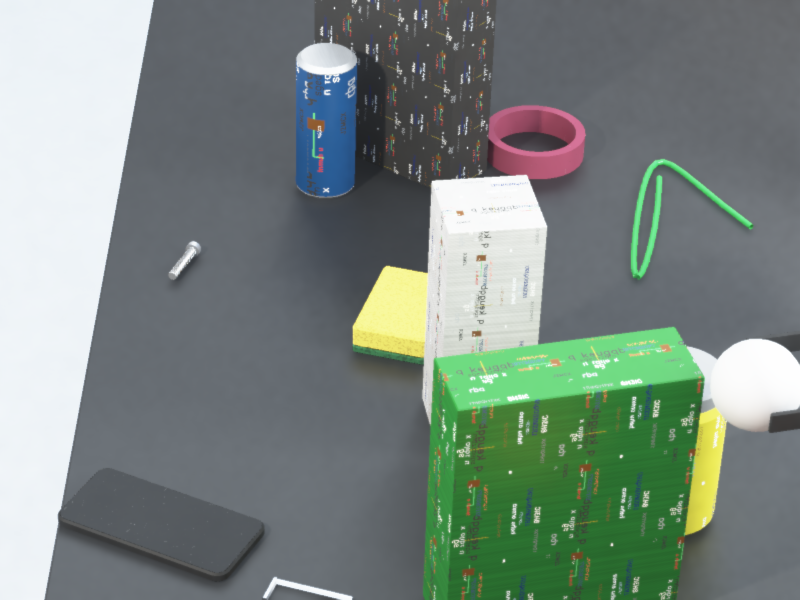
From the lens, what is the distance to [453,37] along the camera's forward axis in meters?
2.010

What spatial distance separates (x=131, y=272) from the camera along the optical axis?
1986 millimetres

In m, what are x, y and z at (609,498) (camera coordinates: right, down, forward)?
(0.141, 0.134, 1.573)

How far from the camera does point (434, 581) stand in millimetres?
1620

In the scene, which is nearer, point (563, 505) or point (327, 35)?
point (563, 505)

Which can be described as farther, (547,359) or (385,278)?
(385,278)

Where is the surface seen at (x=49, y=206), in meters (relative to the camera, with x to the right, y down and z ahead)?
(-0.522, -0.139, 3.473)

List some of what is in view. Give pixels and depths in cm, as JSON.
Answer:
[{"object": "bolt", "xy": [185, 259], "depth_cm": 198.9}, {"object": "phone", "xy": [162, 524], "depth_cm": 170.5}]

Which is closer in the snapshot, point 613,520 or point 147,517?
point 613,520

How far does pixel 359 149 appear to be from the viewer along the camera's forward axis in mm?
2145

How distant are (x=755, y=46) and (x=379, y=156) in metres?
0.453

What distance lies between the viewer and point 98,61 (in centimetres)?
383.8

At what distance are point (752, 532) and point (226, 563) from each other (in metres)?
0.391

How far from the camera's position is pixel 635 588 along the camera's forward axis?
5.342ft

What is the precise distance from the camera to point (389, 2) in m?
2.038

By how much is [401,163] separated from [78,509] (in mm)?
544

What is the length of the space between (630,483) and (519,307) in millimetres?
207

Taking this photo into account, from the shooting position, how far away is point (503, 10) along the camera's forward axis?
7.868ft
